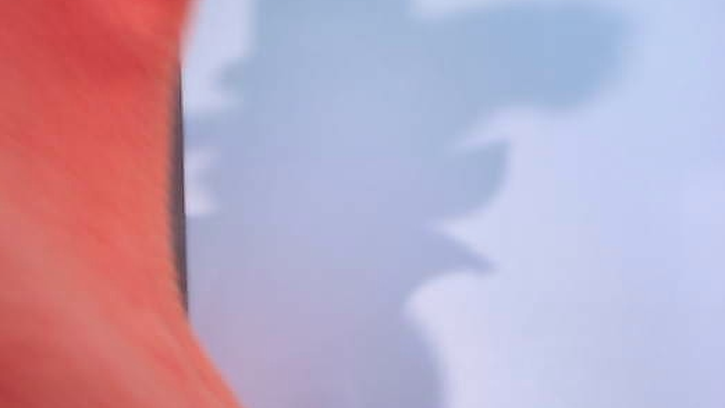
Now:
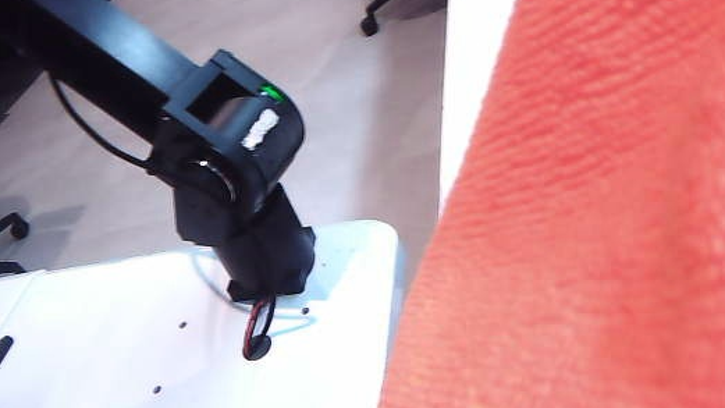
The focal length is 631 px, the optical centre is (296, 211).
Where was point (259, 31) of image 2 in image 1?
out of view
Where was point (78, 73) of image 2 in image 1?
moved
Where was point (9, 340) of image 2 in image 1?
out of view
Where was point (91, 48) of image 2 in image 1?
moved
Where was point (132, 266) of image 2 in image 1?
out of view
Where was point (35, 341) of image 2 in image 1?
out of view
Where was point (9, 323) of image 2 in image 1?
out of view
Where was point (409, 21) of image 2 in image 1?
out of view
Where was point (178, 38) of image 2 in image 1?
out of view
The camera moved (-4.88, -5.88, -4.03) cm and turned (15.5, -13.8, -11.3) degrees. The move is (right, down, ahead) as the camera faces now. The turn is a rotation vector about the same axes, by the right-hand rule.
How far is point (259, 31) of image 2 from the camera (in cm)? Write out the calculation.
Same point in image 1: out of view, so can't triangulate
Depth by eye ≈ 282.2 cm
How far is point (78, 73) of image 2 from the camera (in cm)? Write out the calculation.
Same point in image 1: it moved, so can't triangulate
Depth by eye ≈ 35.7 cm
